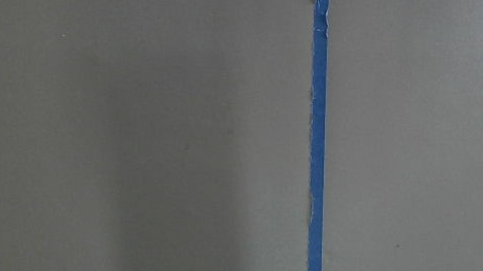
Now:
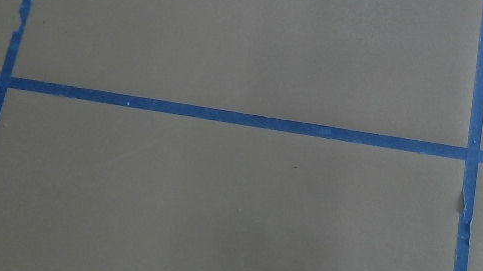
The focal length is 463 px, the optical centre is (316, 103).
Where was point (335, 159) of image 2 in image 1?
out of view
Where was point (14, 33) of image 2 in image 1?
out of view
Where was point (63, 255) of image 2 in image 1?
out of view
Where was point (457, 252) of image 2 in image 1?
[315, 47]
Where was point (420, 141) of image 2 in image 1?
out of view
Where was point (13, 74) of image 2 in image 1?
out of view
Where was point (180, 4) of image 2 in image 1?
out of view
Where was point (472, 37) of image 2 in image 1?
out of view
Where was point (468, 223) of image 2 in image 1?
[324, 14]
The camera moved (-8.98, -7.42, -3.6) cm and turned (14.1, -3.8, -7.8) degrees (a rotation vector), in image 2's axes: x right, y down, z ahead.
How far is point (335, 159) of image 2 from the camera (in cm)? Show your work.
Match in image 1: out of view, so can't triangulate
Depth by eye ≈ 37.8 cm
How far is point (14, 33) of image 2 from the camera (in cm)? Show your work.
Match in image 1: out of view, so can't triangulate
Depth by eye ≈ 40.8 cm
